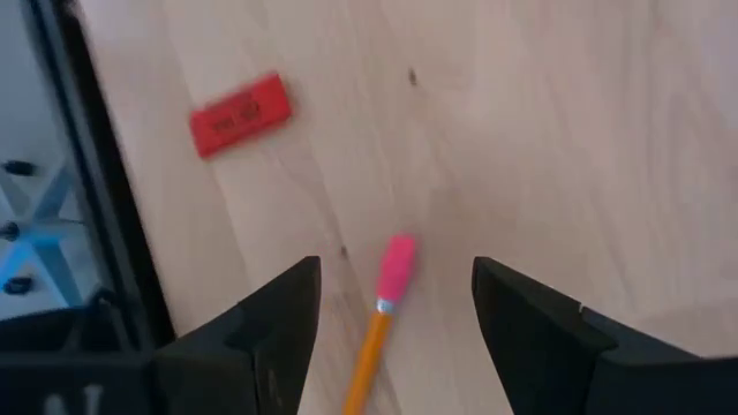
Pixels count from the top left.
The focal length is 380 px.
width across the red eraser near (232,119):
2.0 cm
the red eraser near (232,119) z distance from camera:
16.5 cm
